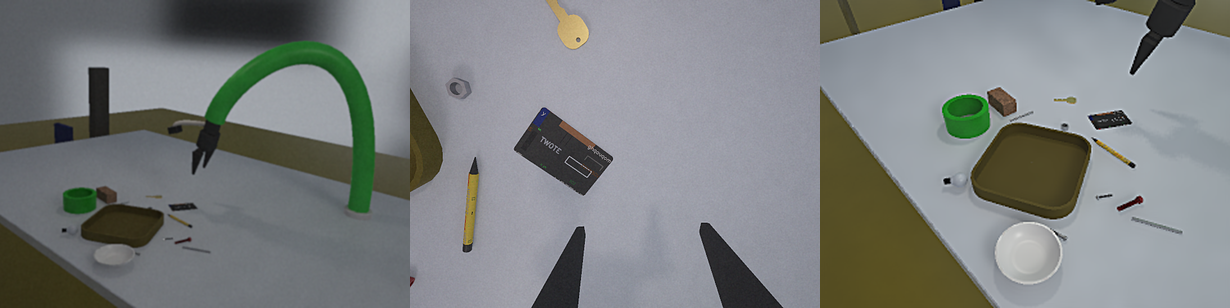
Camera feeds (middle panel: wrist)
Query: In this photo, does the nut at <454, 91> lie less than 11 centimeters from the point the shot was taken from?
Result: no
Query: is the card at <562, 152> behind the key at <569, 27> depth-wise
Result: yes
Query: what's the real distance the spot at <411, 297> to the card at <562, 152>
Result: 257 millimeters
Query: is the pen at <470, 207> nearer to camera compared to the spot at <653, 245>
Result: yes
